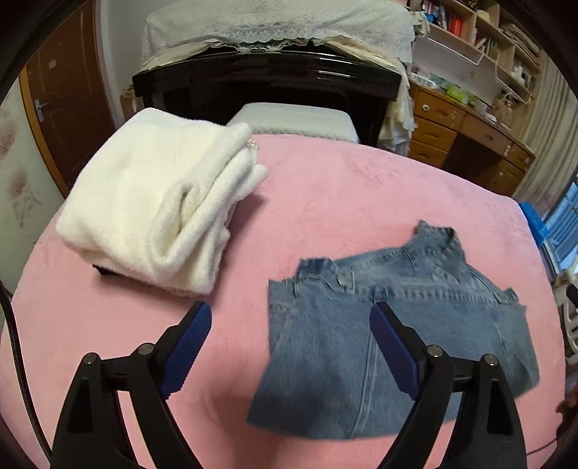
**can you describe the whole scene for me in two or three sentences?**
a blue denim garment lies on a pink surface in front of two dark gripper fingers, with a thick folded white fleecy item off to the left. behind them there's a black piece of furniture that looks like a piano, draped with a white cloth, with a pale padded seat in front. a brown door is on the left, and a wooden desk with shelves above it is on the right.

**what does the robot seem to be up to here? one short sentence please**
it looks like it's handling or folding clothes on a flat surface.

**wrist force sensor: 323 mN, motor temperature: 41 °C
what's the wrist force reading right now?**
323 mN

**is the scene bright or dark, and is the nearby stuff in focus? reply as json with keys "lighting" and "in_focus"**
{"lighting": "bright", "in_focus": true}

**Is it the pink blanket @ 343,201 or point 409,351 that's closer to the camera?**
Point 409,351

